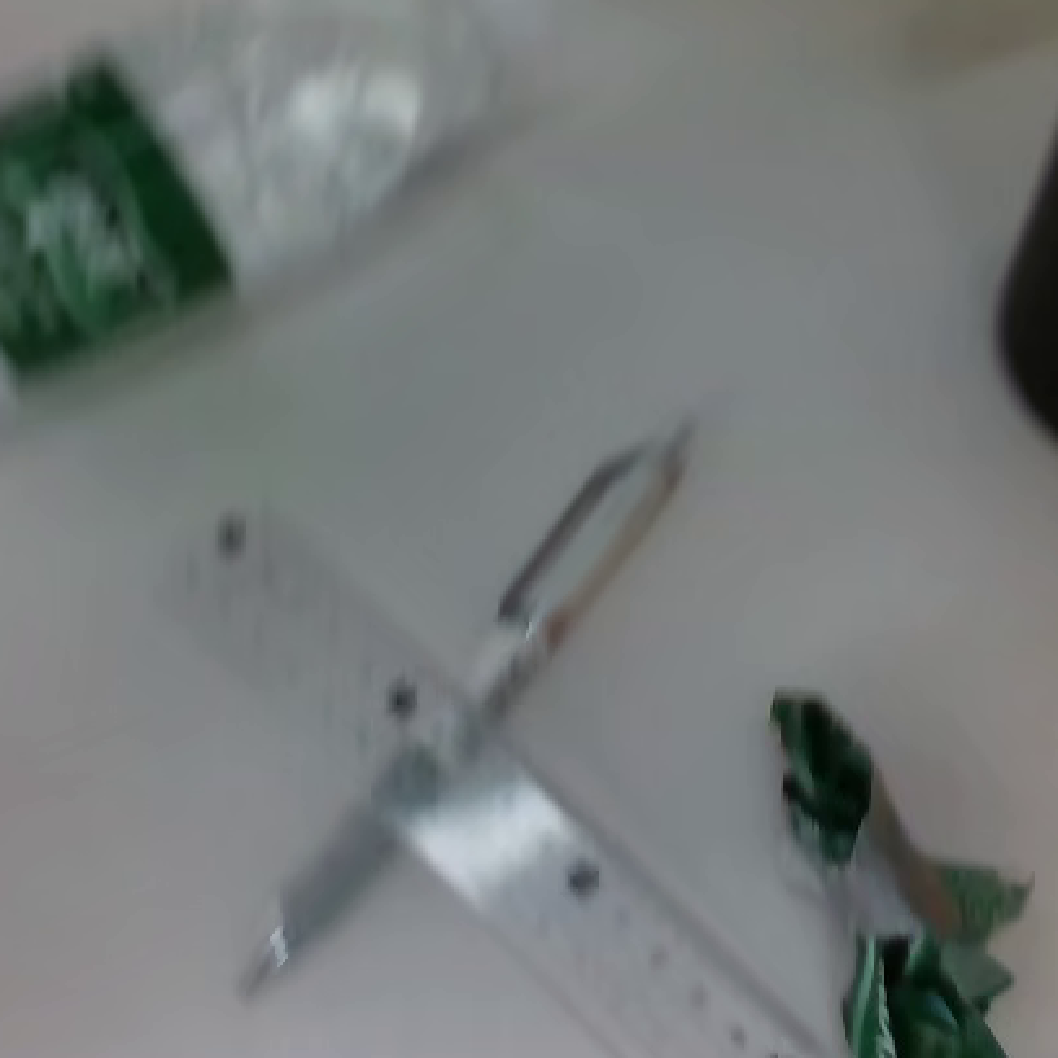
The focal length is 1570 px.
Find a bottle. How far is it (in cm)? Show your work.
Location: (200, 154)
Edge pixels: (88, 52), (204, 307)
Size in the image = sqrt((204 - 88)^2 + (307 - 52)^2) = 280 px
Actual size ≈ 5.9 cm
Distance = focal length * actual size / size in the image = 1570 * 5.9 / 280 = 33.1 cm
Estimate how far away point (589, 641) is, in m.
0.33
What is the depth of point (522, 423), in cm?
35.1
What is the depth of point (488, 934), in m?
0.30
